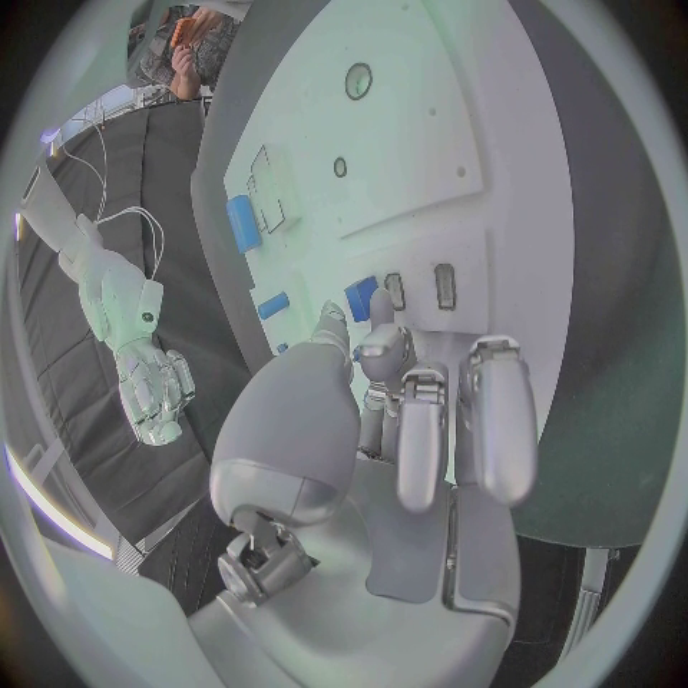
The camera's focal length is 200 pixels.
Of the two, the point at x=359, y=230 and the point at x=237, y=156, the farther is the point at x=237, y=156.
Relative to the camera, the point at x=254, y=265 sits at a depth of 0.29m.
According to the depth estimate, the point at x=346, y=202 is 0.13m from the camera.
